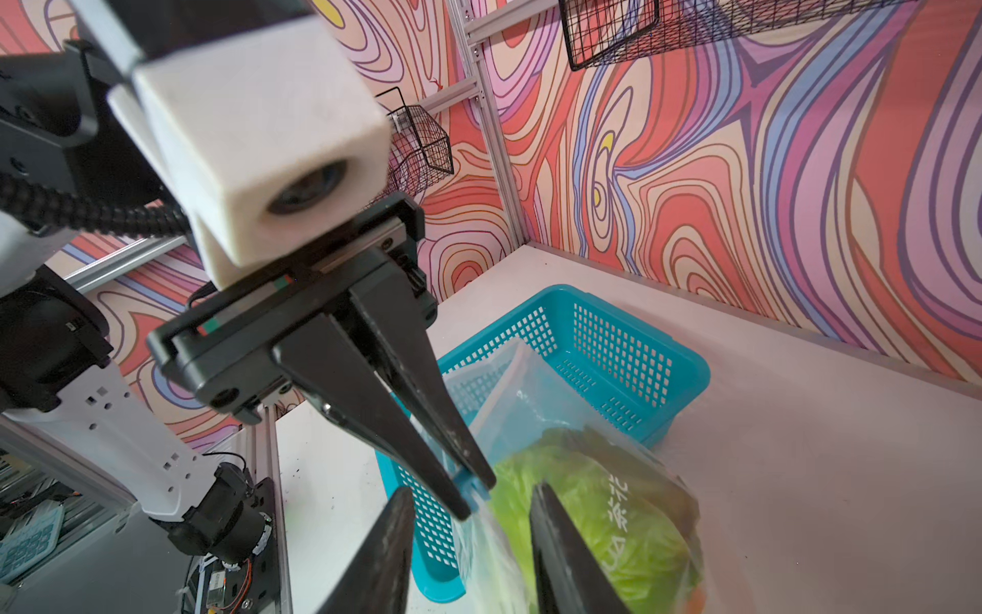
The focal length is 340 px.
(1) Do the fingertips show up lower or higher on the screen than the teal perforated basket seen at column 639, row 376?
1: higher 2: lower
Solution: 2
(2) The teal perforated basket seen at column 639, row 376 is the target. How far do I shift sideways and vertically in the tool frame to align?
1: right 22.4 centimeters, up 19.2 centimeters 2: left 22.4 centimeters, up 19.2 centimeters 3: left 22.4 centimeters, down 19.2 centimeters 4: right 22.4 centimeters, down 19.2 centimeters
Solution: 4
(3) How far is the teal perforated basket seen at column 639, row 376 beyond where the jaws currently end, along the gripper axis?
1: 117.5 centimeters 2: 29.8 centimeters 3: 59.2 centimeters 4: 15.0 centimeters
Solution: 2
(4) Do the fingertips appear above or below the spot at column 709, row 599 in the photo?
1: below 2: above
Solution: 2
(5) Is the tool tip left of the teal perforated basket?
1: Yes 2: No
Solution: 1
